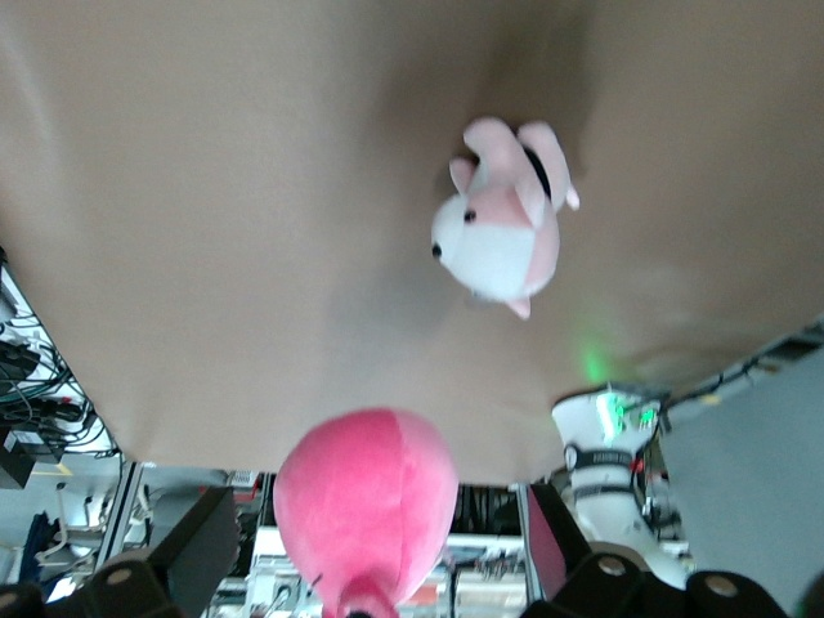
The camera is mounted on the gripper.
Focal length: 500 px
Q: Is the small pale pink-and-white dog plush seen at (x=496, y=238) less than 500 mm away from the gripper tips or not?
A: Yes
